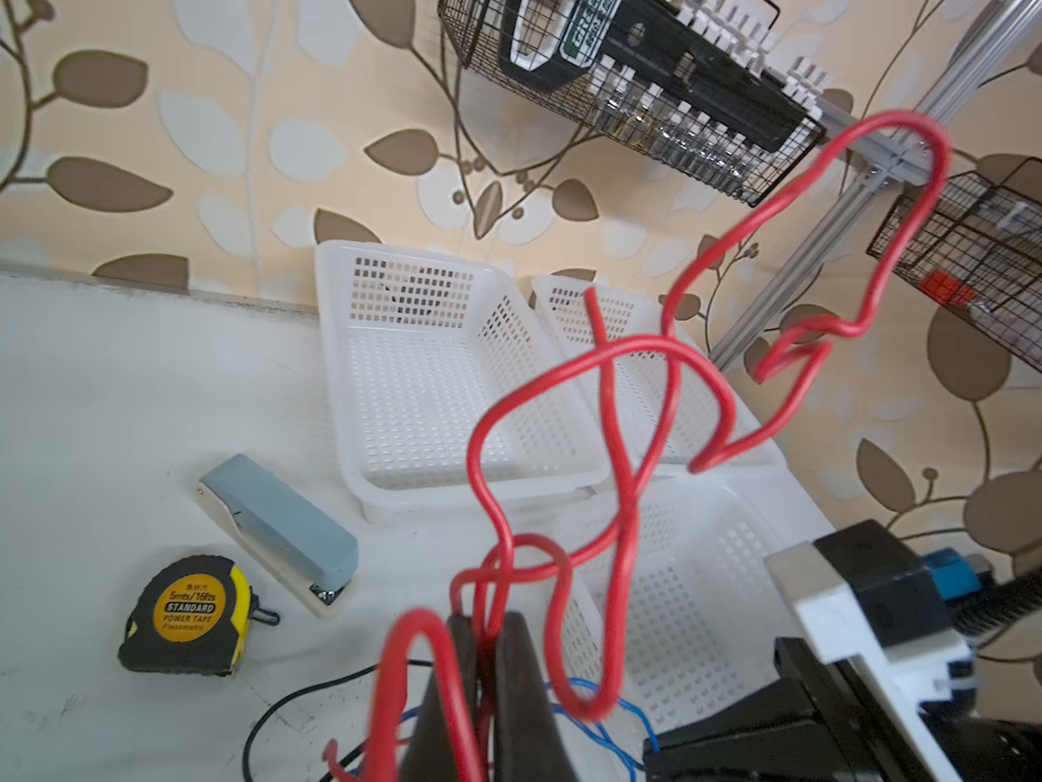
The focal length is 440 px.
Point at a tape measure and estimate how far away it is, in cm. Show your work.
Pixel: (194, 612)
Opposite edges: (148, 584), (234, 667)
Size in the image = √((234 - 148)² + (667 - 584)²) = 120 px
True size ≈ 7.9 cm
Distance = focal length · true size / size in the image = 440 · 7.9 / 120 = 29.0 cm
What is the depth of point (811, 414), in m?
0.78
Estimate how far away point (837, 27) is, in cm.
54.0
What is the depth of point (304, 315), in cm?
58.0
